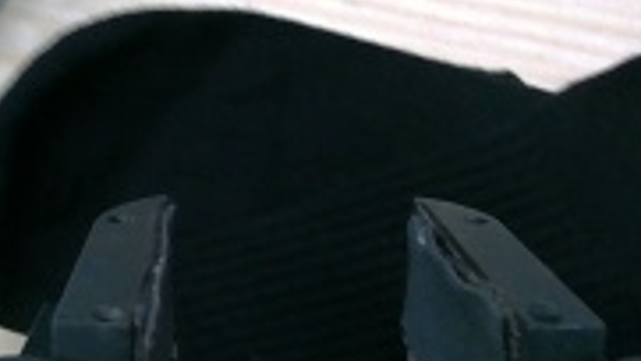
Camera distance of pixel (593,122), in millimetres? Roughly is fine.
181 mm
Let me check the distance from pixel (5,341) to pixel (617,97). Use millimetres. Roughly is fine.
155 mm
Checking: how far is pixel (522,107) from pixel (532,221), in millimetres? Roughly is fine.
29 mm
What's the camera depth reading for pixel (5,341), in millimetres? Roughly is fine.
175 mm
